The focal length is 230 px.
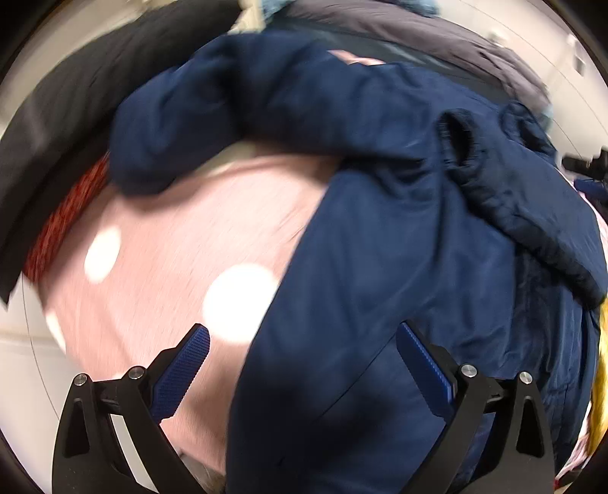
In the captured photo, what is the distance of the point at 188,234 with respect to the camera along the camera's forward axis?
22.3 cm

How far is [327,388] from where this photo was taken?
0.150 m

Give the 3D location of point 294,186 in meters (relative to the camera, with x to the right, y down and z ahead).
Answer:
(-0.009, -0.070, 0.235)

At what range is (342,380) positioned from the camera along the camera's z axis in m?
0.153

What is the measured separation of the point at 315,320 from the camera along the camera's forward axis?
166 millimetres

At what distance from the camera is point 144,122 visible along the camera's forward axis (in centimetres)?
15.9

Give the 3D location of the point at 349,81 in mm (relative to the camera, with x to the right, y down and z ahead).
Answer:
(41, -151, 160)

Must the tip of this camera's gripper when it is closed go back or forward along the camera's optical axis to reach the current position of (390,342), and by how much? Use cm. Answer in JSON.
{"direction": "forward", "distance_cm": 3.3}

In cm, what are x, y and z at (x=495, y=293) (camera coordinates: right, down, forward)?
(19.1, 4.0, 16.9)

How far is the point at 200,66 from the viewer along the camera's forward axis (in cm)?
14.6

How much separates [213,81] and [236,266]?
0.181 meters

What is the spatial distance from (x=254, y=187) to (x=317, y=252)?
0.110 meters

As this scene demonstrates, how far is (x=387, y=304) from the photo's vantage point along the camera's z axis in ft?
0.566

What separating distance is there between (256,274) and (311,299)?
6.6cm

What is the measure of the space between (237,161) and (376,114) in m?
0.158

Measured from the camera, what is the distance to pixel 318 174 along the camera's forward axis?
23.8cm

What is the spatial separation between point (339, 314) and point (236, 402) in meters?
0.107

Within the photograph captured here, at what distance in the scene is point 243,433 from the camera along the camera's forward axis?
0.135 metres

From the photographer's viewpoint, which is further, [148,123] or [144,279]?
[144,279]

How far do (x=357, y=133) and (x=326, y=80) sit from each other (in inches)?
2.16

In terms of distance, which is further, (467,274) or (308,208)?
(308,208)

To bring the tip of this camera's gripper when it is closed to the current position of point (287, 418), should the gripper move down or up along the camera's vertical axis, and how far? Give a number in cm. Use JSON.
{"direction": "down", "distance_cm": 8.8}

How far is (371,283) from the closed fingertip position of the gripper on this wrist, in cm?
7.2

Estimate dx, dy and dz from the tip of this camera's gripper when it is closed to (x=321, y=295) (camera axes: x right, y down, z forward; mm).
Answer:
(14, -3, 41)
